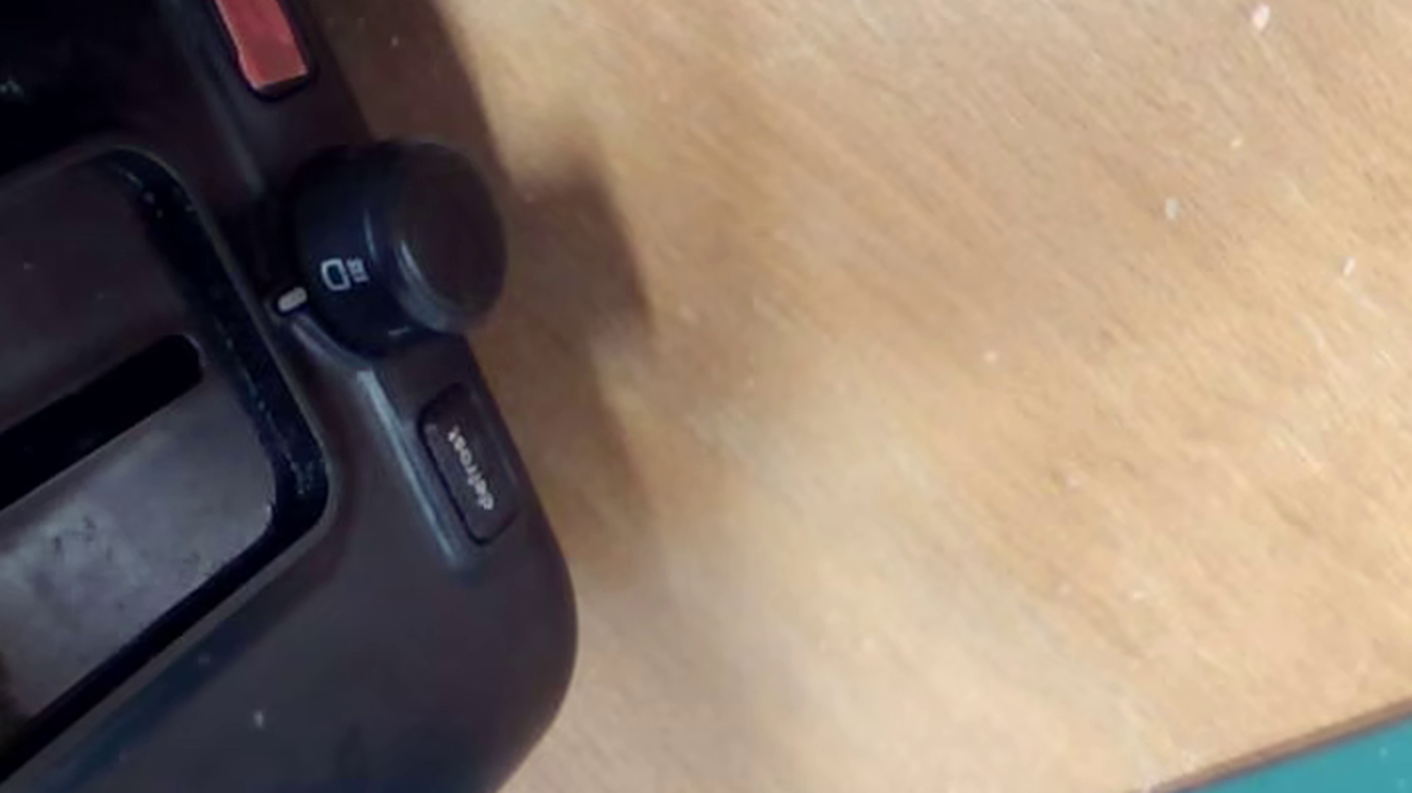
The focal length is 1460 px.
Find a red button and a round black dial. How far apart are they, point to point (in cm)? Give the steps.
Red button: at (246, 6), depth ~ 26.2 cm
Round black dial: at (395, 246), depth ~ 25.0 cm
Difference in the image plane ~ 5.3 cm
Depth difference = 26.2 - 25.0 = 1.2 cm
Straight-line distance = sqrt(difference in the image plane**2 + depth difference**2) = sqrt(5.3**2 + 1.2**2) = 5.4 cm
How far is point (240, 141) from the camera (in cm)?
25.9
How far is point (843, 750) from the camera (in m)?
0.361
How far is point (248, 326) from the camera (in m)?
0.253
